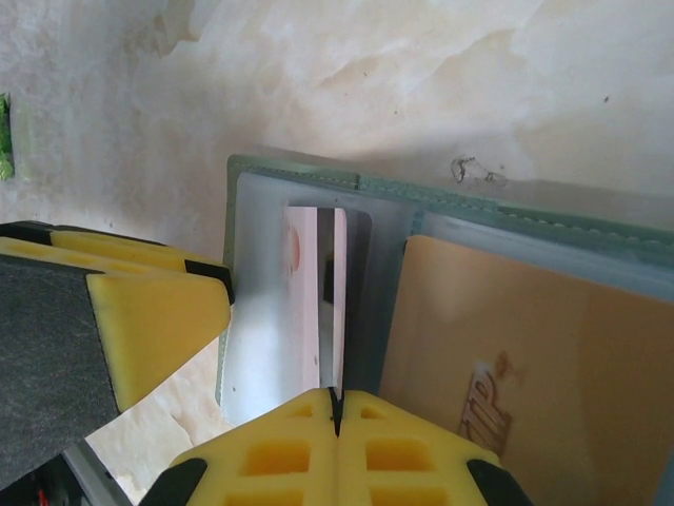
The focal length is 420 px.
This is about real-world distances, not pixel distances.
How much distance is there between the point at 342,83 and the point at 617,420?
10.6 centimetres

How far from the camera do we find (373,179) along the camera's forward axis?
0.384ft

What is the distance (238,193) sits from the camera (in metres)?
0.157

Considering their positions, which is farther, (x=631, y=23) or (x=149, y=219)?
(x=149, y=219)

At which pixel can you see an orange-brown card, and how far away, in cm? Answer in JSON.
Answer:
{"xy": [527, 359], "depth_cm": 7.6}

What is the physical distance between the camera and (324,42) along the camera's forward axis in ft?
0.416

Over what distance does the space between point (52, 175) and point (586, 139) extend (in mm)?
379

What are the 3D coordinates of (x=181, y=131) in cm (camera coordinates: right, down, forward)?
(-7.1, -5.8, 18.9)

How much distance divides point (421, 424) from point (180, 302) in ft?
0.236

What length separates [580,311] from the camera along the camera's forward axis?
0.070 metres

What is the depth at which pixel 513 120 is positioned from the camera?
0.300 ft

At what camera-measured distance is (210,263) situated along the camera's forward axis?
150mm

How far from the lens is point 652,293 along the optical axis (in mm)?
66

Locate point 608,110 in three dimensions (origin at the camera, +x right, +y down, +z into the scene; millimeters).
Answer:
(52, -29, 79)

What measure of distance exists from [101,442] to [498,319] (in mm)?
319

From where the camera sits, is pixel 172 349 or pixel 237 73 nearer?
pixel 172 349

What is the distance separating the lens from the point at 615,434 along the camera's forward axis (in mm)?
68
